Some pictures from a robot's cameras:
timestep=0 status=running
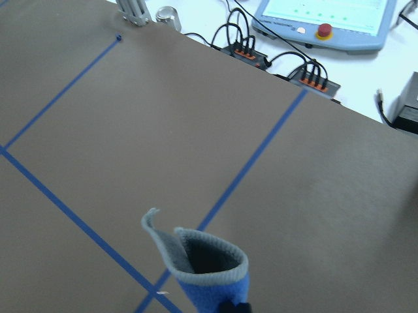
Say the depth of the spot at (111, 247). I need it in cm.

44 centimeters

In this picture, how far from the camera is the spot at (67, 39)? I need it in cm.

68 centimeters

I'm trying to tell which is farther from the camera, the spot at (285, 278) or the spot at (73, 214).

The spot at (73, 214)

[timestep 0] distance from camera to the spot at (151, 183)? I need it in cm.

48 centimeters

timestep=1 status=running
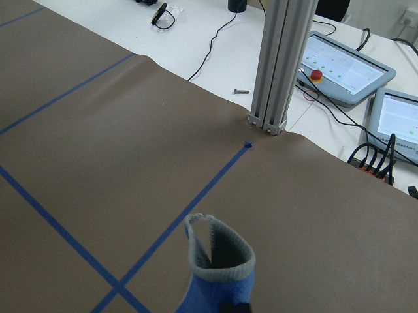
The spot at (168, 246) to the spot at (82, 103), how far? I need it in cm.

38 centimeters

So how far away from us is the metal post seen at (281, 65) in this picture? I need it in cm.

48 centimeters

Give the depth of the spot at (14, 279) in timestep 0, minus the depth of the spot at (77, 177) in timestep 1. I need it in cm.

-8 centimeters

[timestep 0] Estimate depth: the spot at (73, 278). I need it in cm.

43 centimeters

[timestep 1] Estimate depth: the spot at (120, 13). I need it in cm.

111 centimeters

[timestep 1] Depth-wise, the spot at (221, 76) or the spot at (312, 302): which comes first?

The spot at (312, 302)

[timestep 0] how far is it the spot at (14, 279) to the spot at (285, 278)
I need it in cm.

39 centimeters

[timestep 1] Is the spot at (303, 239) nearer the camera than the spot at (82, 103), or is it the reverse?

The spot at (303, 239)

